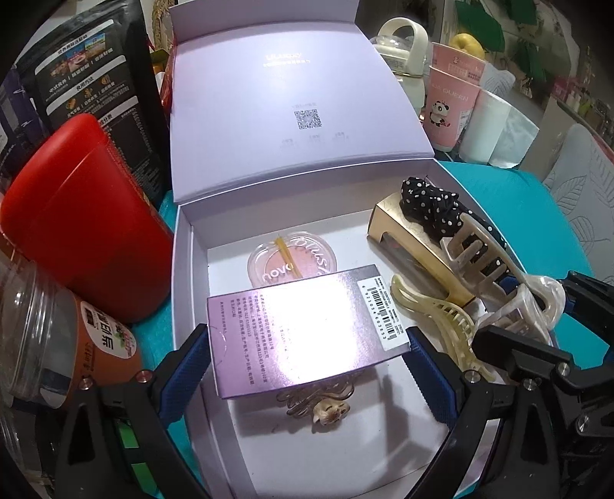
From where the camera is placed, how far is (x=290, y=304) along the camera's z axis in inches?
4.15

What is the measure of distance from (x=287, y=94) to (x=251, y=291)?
16.2 centimetres

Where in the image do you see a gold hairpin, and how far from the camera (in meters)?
[319, 403], 0.115 meters

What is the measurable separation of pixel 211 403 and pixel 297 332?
0.067 metres

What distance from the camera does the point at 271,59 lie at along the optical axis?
0.162 m

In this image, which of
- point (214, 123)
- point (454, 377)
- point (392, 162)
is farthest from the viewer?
point (392, 162)

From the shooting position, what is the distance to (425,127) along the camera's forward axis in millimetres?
298

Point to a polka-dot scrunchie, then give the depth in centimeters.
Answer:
[434, 204], 13.7 centimeters

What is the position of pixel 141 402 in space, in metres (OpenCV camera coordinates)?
(-0.052, 0.045, 0.050)

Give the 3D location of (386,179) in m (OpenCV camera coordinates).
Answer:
(0.069, -0.070, 0.186)

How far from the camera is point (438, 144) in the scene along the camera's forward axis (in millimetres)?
300

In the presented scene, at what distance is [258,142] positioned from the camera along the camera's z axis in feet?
0.511

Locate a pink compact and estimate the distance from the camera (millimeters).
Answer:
(292,257), 145 millimeters

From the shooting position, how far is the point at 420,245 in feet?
0.490

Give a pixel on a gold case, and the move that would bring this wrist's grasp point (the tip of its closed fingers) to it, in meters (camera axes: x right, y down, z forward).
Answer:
(415,253), offset (0.079, -0.039, 0.027)

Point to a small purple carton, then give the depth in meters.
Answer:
(303, 326), 0.101 meters

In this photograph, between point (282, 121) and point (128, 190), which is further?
point (282, 121)

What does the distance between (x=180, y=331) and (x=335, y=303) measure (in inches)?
3.16

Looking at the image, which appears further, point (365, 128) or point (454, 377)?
point (365, 128)

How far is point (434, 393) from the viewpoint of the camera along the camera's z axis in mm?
70

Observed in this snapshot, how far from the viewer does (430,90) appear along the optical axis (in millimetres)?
244

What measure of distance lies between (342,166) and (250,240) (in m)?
0.097
